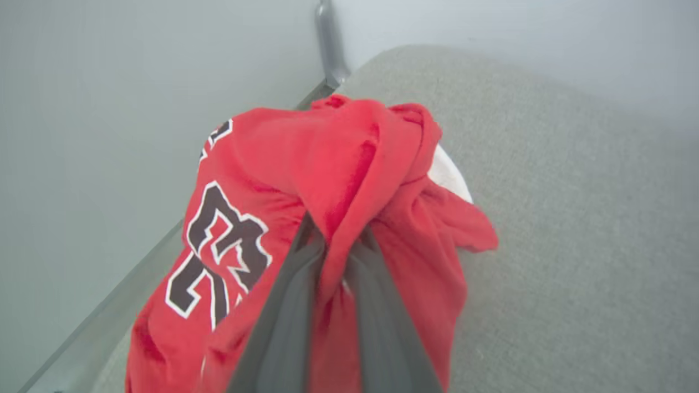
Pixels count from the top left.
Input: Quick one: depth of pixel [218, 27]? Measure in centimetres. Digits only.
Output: 41.4
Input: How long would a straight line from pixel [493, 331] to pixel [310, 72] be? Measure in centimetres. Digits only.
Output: 60.7
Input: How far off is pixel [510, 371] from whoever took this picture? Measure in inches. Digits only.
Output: 6.7
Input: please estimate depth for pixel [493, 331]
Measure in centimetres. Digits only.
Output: 18.0
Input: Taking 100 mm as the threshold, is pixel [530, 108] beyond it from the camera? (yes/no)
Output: Yes
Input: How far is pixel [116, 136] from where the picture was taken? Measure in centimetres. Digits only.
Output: 37.2
